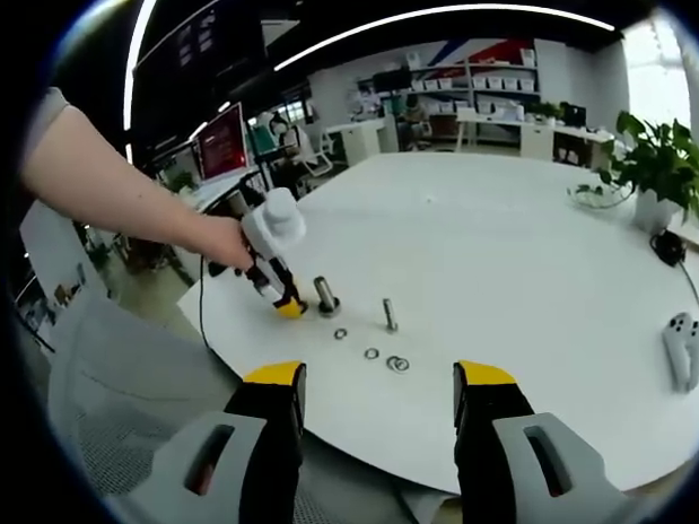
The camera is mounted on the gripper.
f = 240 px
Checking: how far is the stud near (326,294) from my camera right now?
34.8 cm.

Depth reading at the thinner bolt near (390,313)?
29.8 cm.

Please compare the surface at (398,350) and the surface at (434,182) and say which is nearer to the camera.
The surface at (398,350).

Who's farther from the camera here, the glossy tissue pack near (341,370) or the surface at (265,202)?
I'd need a view that shows the glossy tissue pack, and this one doesn't.

